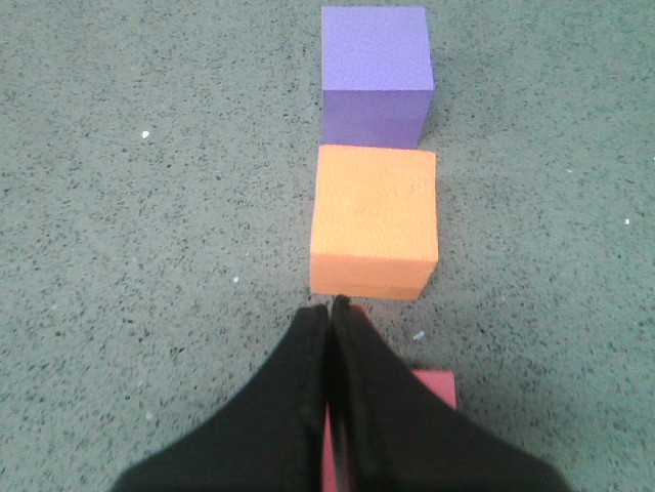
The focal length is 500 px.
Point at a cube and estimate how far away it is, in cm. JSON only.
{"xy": [379, 82], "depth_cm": 27.3}
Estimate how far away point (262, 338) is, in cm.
27.4
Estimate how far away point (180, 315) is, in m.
0.279
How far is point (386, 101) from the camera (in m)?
0.279
